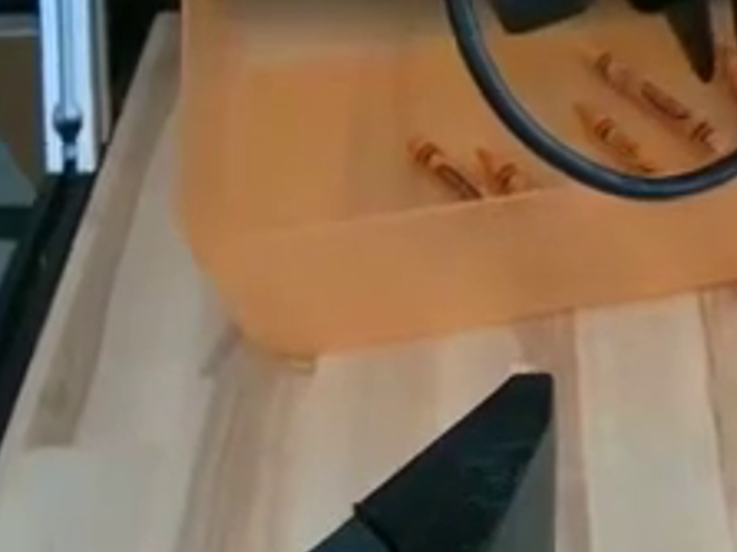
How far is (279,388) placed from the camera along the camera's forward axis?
1.237ft

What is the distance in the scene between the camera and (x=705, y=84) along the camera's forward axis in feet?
1.48

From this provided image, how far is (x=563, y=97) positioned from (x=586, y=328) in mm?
124

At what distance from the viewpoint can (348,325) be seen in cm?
37.4

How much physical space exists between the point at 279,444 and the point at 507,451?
11.10 inches

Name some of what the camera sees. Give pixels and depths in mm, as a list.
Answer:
- orange bin (553, 279): 366 mm

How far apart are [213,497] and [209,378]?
0.152 ft

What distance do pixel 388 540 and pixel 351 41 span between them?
0.43 metres

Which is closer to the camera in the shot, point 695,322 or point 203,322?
point 695,322

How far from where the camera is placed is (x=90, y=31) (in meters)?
0.46

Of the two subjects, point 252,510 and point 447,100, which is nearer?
point 252,510

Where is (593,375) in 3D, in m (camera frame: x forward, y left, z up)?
(0.362, -0.077, -0.034)

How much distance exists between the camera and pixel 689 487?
329 mm

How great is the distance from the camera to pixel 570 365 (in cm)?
36.6

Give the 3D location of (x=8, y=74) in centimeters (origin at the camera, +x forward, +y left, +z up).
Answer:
(73.1, 21.7, 12.6)

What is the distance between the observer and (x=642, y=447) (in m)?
0.34

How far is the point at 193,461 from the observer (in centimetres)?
36.3
